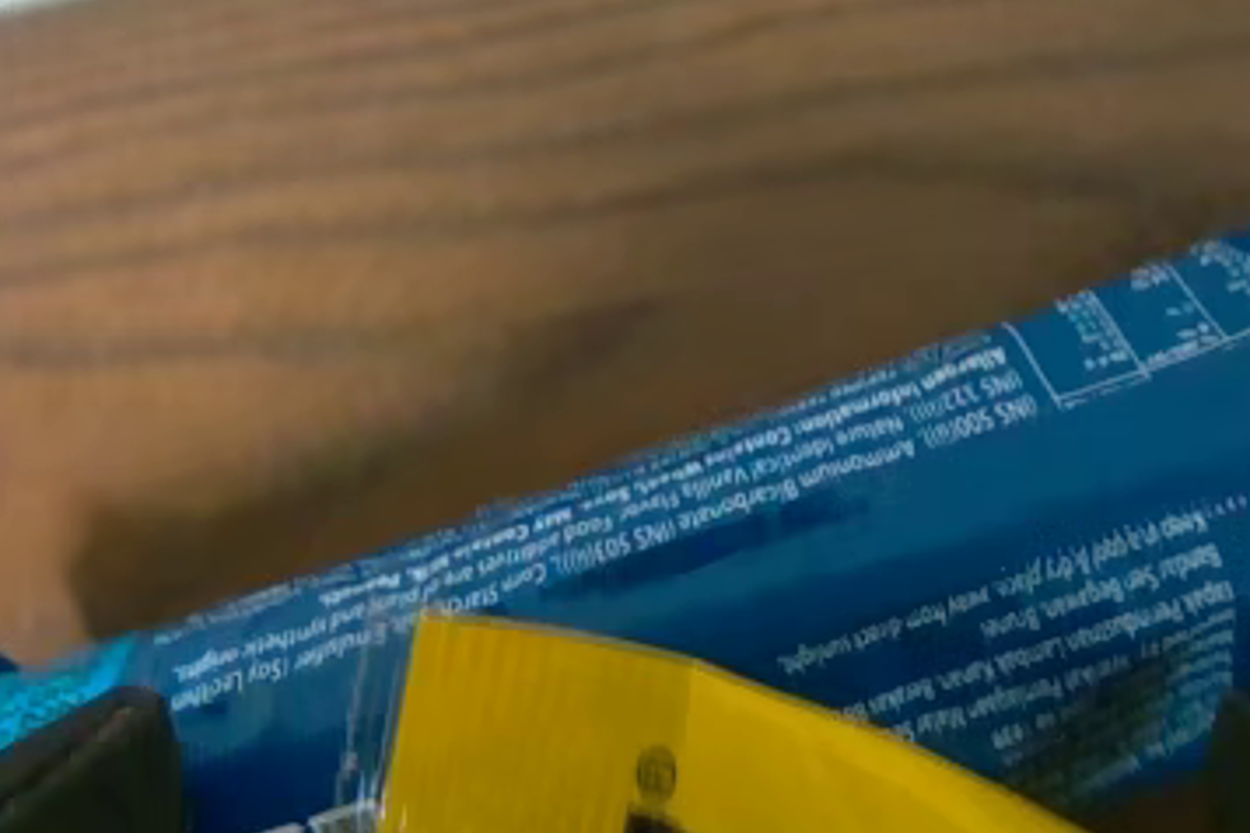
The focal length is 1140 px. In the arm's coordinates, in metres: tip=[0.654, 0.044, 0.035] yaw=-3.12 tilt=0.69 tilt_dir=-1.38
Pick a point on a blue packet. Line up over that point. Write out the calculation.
Blue packet: pixel (1150, 502)
Spot straight below the gripper: (673, 776)
Gap right in the picture ~ 0.039 m
Gap up in the picture ~ 0.022 m
Picture right, in the arm's axes = (cos(yaw), sin(yaw)) = (cos(-3.12), sin(-3.12)) = (-1.000, -0.022)
Picture up, in the arm's axes = (-sin(yaw), cos(yaw)) = (0.022, -1.000)
Move = gap right * picture right + gap up * picture up = 0.039 * (-1.000, -0.022) + 0.022 * (0.022, -1.000) = (-0.039, -0.023) m
New position = tip + move = (0.654, 0.044) + (-0.039, -0.023) = (0.615, 0.021) m
Length of the move = sqrt((-0.039)**2 + (-0.023)**2) = 0.045 m
Lined up before the move (within 0.02 m)? 0.045 >= 0.02, so no
